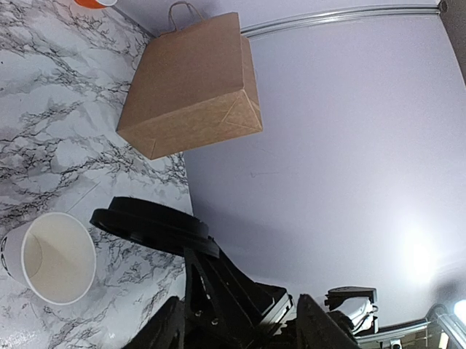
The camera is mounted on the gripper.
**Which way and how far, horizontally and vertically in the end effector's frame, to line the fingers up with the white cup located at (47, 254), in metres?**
0.235 m to the left / 0.093 m down

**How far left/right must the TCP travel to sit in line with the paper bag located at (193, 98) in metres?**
0.074 m to the left

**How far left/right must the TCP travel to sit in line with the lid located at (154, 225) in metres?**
0.045 m to the left

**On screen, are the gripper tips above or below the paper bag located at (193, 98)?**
Below

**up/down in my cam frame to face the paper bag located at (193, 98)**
Up

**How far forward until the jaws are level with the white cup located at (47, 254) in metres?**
Around 0.109 m

